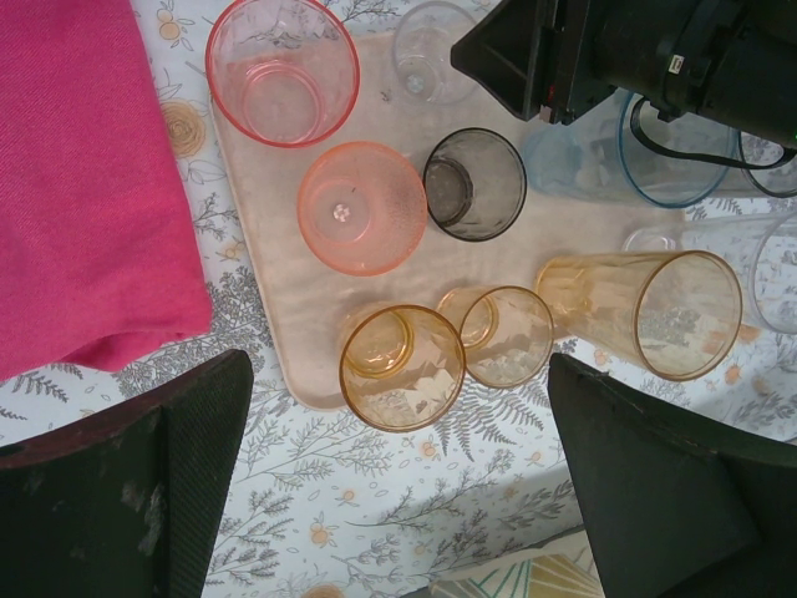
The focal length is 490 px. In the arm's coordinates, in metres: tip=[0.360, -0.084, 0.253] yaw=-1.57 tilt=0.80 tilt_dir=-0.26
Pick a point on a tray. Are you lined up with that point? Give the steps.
Tray: pixel (308, 298)
Going straight down, the gripper lands at: (323, 293)
Offset right in the picture ≈ -0.012 m
Offset up in the picture ≈ -0.004 m
Picture right, in the arm's axes = (cos(yaw), sin(yaw)) = (cos(-1.57), sin(-1.57)) = (0.001, -1.000)
Picture up, in the arm's axes = (-sin(yaw), cos(yaw)) = (1.000, 0.001)
Move = offset right · picture right + offset up · picture up = -0.012 · (0.001, -1.000) + (-0.004) · (1.000, 0.001) = (-0.004, 0.012) m
New position = tip + move = (0.360, -0.084) + (-0.004, 0.012) = (0.356, -0.072) m
Distance to move = √((-0.004)² + 0.012²) = 0.013 m
Lined up (within 0.02 m)? 0.013 < 0.02, so yes
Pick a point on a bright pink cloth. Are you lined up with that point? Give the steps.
Bright pink cloth: pixel (103, 285)
Going straight down, the gripper lands at: (323, 293)
Offset right in the picture ≈ -0.142 m
Offset up in the picture ≈ 0.012 m
Picture right, in the arm's axes = (cos(yaw), sin(yaw)) = (cos(-1.57), sin(-1.57)) = (0.001, -1.000)
Picture up, in the arm's axes = (-sin(yaw), cos(yaw)) = (1.000, 0.001)
Move = offset right · picture right + offset up · picture up = -0.142 · (0.001, -1.000) + 0.012 · (1.000, 0.001) = (0.012, 0.142) m
New position = tip + move = (0.360, -0.084) + (0.012, 0.142) = (0.372, 0.058) m
Distance to move = √(0.012² + 0.142²) = 0.143 m
Lined up (within 0.02 m)? 0.143 ≥ 0.02, so no
